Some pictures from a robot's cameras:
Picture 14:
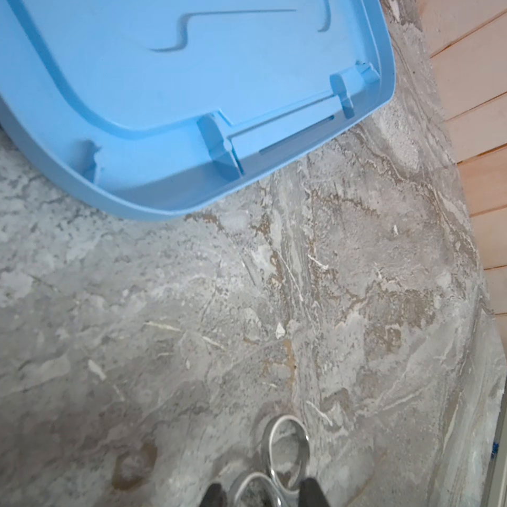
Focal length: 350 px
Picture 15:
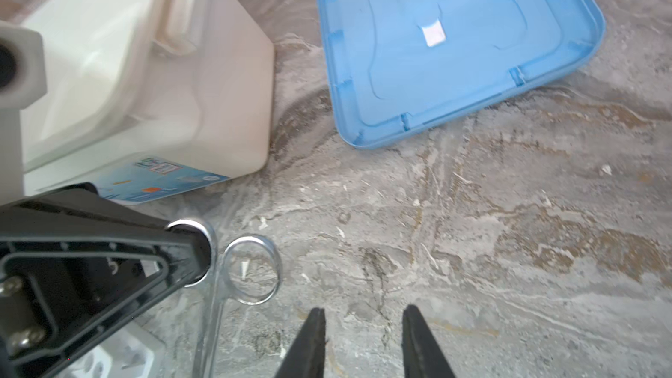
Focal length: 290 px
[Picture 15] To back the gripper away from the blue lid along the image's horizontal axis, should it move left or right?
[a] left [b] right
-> a
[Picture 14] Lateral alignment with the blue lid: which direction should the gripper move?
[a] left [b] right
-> a
